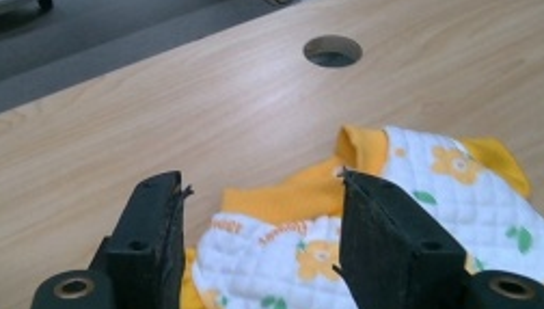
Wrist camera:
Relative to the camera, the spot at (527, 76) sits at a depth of 0.39m.
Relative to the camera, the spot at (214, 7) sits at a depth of 1.56m.
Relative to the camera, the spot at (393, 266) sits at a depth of 0.08m.
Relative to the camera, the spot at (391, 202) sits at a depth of 0.09m.
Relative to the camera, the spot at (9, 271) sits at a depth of 0.25m.
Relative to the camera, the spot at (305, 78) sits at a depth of 0.39m.
